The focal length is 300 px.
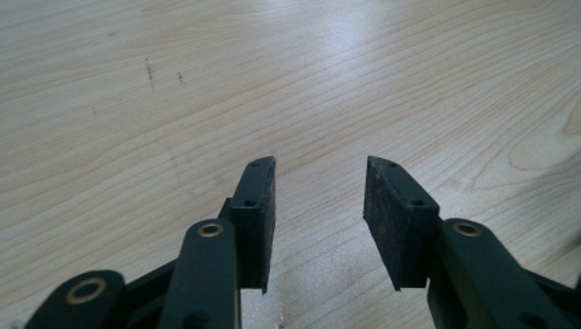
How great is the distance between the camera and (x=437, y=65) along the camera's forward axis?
209mm

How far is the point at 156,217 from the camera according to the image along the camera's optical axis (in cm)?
15.6

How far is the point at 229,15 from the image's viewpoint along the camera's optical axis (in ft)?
0.866

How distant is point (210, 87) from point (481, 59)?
0.634 ft

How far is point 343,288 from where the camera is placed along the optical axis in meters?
0.130

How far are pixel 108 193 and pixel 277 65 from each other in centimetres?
14.0

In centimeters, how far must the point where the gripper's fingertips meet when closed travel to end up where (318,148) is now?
6.4

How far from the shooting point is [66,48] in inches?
9.95

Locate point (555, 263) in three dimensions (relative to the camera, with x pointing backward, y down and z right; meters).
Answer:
(-0.130, 0.044, 0.117)

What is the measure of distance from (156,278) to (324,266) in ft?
0.286

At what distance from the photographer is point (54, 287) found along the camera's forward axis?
0.139m

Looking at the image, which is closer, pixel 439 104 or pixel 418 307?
pixel 418 307

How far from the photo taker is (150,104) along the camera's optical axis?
0.674 ft

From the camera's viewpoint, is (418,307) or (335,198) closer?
(418,307)

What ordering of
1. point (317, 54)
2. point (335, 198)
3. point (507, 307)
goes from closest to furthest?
point (507, 307)
point (335, 198)
point (317, 54)

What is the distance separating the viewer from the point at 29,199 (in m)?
0.168

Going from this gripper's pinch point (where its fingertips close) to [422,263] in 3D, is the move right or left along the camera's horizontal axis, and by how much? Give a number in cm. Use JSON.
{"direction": "right", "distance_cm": 2.4}

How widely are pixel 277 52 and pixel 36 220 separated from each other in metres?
0.186

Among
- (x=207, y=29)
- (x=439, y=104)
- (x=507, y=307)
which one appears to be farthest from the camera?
(x=207, y=29)

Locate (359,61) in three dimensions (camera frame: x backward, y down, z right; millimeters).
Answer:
(-217, -76, 50)

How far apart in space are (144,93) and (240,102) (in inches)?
2.85

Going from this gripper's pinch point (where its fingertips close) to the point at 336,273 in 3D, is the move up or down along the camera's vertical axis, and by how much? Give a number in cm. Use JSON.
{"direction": "down", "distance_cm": 4.7}

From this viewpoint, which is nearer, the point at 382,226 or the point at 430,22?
the point at 382,226

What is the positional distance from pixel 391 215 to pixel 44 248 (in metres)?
0.170

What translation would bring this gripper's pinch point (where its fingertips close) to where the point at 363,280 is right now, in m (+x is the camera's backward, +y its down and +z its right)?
(-0.020, 0.049, 0.023)

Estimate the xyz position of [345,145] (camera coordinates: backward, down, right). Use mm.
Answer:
(-174, -11, 32)

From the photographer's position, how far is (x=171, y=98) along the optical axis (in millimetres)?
208
